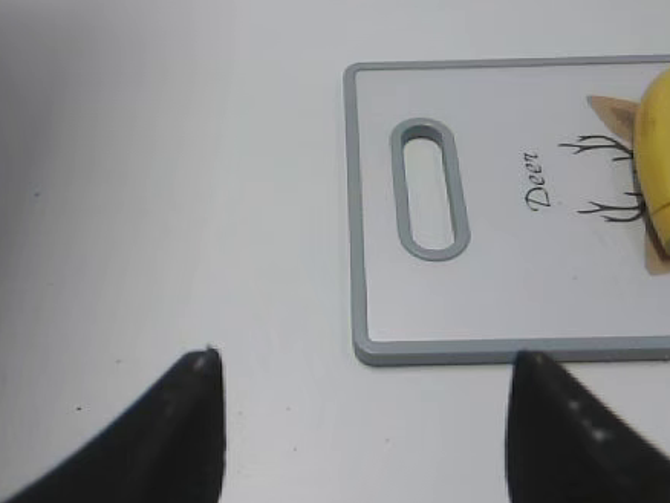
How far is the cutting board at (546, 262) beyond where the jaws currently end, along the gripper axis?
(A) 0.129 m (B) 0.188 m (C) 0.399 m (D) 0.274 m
D
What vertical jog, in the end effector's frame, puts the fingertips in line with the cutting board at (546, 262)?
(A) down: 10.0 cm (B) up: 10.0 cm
A
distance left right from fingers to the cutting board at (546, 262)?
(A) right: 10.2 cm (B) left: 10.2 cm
A
